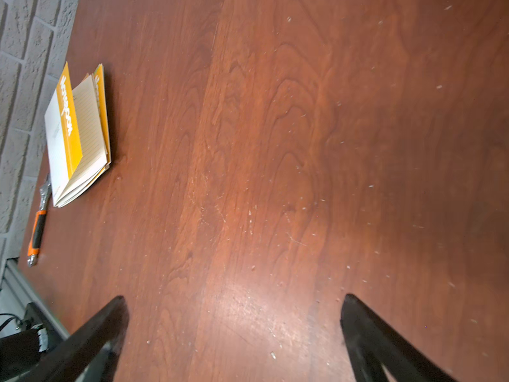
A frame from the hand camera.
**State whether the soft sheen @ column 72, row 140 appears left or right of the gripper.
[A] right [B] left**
B

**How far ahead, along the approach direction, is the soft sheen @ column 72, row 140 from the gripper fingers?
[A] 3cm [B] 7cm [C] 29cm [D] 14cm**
C

